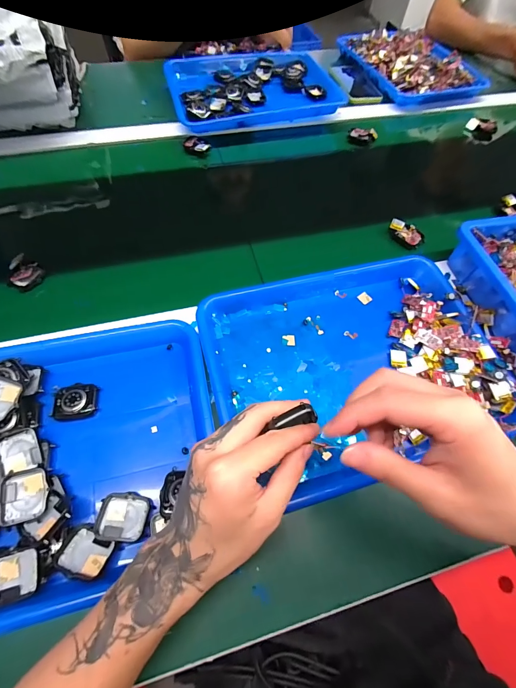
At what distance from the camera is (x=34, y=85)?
0.49 metres

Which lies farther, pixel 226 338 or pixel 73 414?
pixel 226 338

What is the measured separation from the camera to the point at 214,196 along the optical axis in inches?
40.77

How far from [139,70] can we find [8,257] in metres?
0.76

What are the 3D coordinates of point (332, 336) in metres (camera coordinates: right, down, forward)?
(0.094, -0.010, 0.396)

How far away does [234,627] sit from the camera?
0.27 m

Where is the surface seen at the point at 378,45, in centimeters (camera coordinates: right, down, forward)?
(27.8, -68.7, 72.3)

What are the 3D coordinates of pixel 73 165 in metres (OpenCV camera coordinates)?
(-0.357, -0.345, 0.606)

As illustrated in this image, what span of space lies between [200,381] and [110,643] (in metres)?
0.21

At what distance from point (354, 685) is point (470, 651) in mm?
205

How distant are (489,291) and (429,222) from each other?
108.7cm

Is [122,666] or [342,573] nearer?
[122,666]

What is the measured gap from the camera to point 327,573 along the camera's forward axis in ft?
0.96

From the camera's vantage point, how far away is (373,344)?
1.290 feet

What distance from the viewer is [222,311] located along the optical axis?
40.0 cm

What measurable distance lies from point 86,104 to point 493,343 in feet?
2.69

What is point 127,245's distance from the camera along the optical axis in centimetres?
120.7

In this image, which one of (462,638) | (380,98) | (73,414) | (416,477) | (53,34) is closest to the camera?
(416,477)

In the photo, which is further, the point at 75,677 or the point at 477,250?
the point at 477,250

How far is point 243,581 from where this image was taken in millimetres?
281

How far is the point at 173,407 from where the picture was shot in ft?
1.14

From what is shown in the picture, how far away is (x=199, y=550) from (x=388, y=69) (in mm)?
931

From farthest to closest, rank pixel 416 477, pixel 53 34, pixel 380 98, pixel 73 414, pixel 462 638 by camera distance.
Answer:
pixel 380 98 → pixel 53 34 → pixel 462 638 → pixel 73 414 → pixel 416 477
